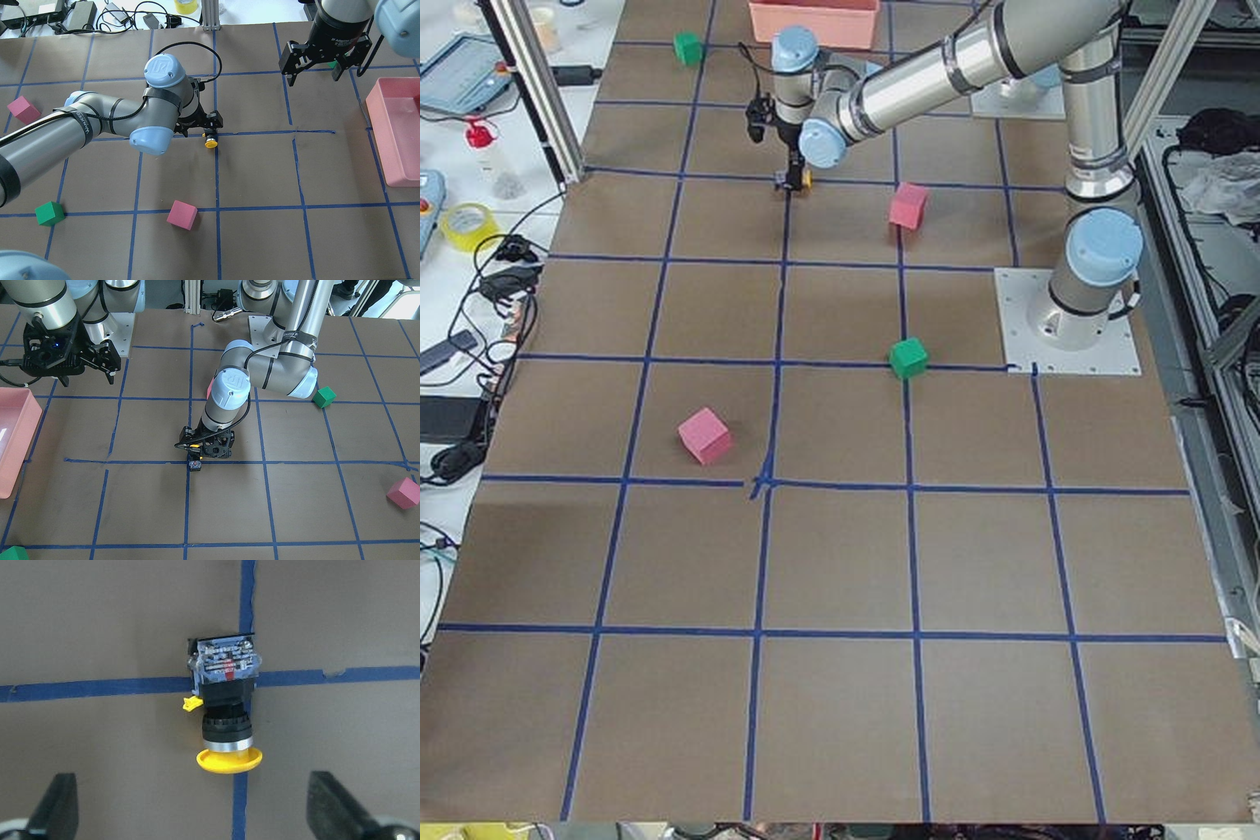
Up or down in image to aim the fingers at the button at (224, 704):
up
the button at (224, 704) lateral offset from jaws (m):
right 0.021
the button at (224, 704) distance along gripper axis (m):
0.060
